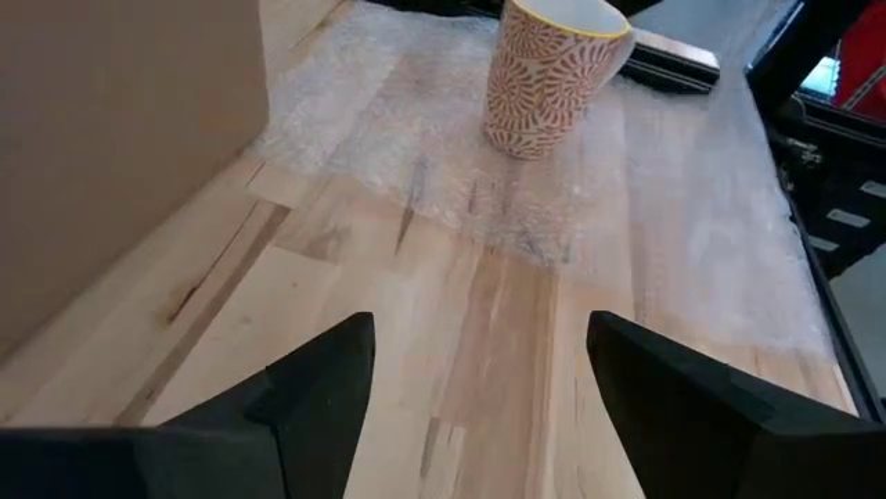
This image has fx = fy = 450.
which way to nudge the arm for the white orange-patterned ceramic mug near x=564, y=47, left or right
Right
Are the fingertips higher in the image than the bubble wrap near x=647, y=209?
No
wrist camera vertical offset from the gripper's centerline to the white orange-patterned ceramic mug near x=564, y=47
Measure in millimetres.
83 mm up
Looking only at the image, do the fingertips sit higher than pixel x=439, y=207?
No
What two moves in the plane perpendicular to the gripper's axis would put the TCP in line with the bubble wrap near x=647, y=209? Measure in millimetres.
148 mm right / 33 mm down
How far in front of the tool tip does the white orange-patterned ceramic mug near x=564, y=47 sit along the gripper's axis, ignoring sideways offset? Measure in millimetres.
About 232 mm
